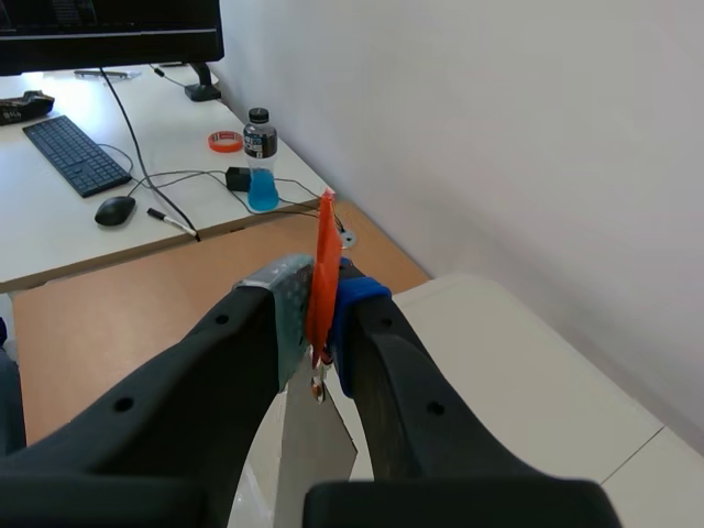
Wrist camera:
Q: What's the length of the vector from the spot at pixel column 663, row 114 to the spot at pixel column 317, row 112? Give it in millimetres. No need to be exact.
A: about 781 mm
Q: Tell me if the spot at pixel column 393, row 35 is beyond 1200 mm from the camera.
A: no
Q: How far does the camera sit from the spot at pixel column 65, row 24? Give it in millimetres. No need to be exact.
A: about 999 mm
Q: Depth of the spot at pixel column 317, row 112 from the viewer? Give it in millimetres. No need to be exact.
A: about 1076 mm
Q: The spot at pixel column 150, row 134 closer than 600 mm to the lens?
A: no
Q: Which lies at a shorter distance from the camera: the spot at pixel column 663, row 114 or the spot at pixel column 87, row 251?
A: the spot at pixel column 663, row 114
